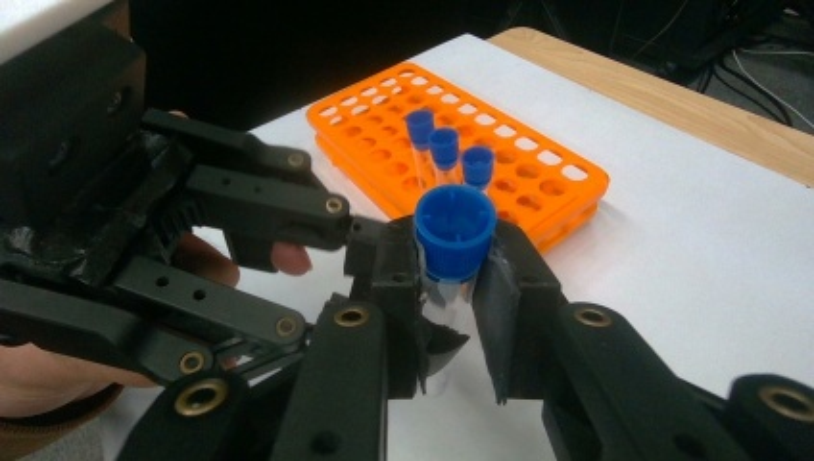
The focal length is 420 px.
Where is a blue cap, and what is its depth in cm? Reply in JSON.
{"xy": [455, 216], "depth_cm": 9.1}
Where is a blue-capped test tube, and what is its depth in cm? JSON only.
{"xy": [419, 120], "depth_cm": 23.2}
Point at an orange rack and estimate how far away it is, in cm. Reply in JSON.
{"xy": [546, 189], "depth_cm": 28.8}
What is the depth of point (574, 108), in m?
0.413
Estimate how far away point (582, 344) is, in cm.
6.3
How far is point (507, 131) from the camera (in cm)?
34.1
